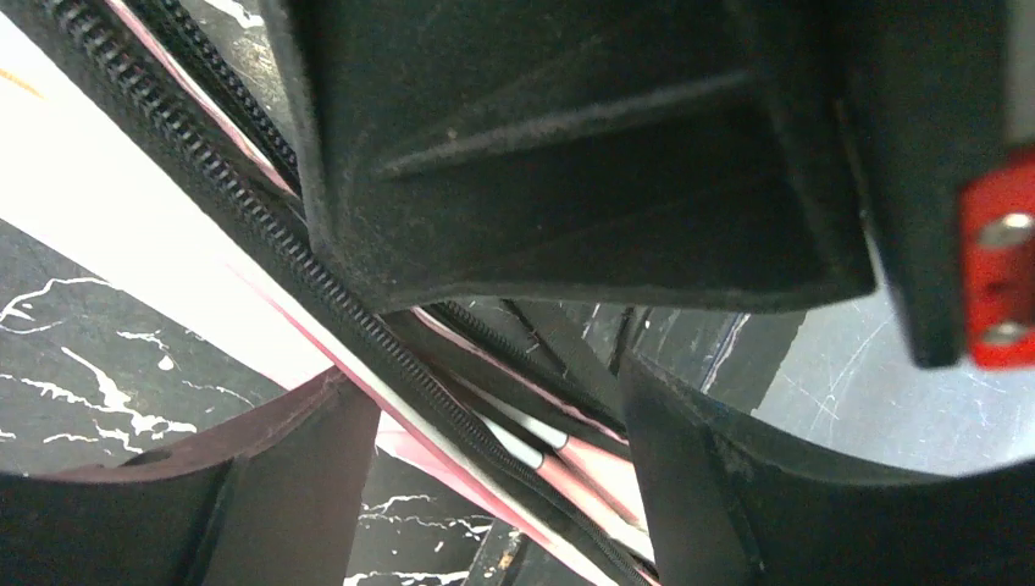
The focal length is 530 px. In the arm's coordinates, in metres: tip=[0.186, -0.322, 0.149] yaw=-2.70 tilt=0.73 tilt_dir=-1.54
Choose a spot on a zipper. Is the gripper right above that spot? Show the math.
Zipper: pixel (156, 98)
Where the gripper would land: (418, 279)
Gap right in the image ≈ -0.066 m
Gap up in the image ≈ 0.061 m
Image right, in the arm's axes = (cos(yaw), sin(yaw)) = (cos(-2.70), sin(-2.70)) = (-0.904, -0.427)
Image up, in the arm's axes = (-sin(yaw), cos(yaw)) = (0.427, -0.904)
Move = gap right * image right + gap up * image up = -0.066 * (-0.904, -0.427) + 0.061 * (0.427, -0.904) = (0.086, -0.027) m
New position = tip + move = (0.186, -0.322) + (0.086, -0.027) = (0.272, -0.349) m
Distance to move = sqrt(0.086^2 + (-0.027)^2) = 0.090 m
Lined up (within 0.02 m)? 0.090 >= 0.02, so no
